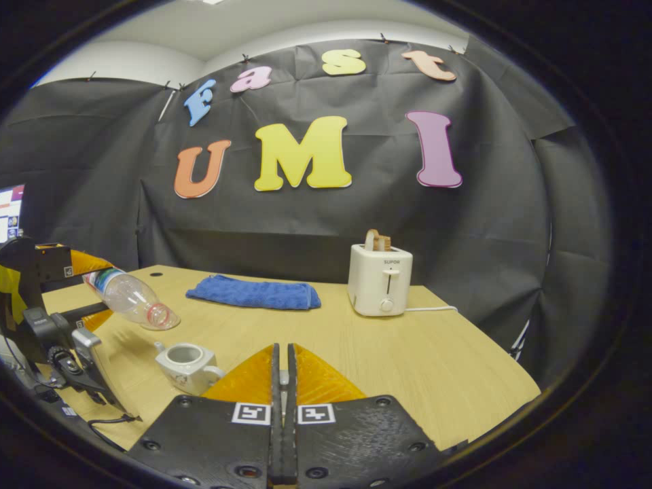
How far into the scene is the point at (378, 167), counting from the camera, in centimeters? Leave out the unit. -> 61.9
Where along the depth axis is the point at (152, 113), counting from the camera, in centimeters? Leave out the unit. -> 77.8
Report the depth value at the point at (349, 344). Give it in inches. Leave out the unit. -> 13.4
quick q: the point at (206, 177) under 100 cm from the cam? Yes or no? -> Yes
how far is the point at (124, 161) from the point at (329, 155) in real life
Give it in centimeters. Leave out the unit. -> 111.6
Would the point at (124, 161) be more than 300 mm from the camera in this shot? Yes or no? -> Yes
